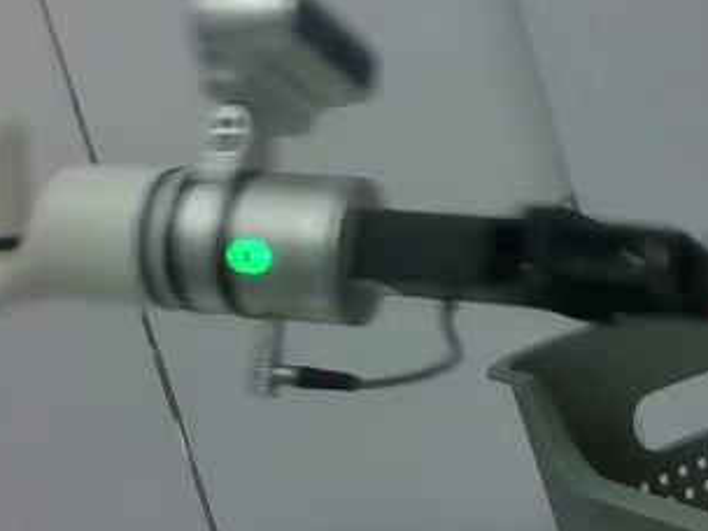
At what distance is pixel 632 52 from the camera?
2.795 ft

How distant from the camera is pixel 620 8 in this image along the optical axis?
0.849 meters

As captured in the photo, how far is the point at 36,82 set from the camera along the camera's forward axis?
35.22 inches

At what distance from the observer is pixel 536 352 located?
59.4 cm

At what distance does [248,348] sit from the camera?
92.4cm

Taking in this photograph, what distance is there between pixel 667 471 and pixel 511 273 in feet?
0.494

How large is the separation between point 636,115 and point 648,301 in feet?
1.182

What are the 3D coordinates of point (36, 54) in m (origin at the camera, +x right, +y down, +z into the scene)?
(-0.200, -0.133, 0.895)

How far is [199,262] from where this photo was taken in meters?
0.567

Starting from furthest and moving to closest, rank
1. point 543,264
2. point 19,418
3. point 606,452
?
1. point 19,418
2. point 606,452
3. point 543,264

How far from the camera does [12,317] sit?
892 millimetres

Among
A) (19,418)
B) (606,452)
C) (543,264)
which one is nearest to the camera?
(543,264)

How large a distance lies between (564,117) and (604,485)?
18.92 inches

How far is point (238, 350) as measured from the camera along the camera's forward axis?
3.027ft

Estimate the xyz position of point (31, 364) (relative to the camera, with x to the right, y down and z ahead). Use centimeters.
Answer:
(-20.4, 6.3, 89.5)

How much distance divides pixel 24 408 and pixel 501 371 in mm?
428

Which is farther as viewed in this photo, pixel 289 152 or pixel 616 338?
pixel 289 152

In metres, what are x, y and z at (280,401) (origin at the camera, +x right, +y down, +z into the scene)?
(-0.048, 0.090, 0.928)

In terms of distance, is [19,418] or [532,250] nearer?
[532,250]

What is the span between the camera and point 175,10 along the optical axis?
0.912m

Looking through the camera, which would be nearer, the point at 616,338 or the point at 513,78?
the point at 616,338

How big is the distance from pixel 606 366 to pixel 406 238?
0.119 m

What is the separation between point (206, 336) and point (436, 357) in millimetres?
156
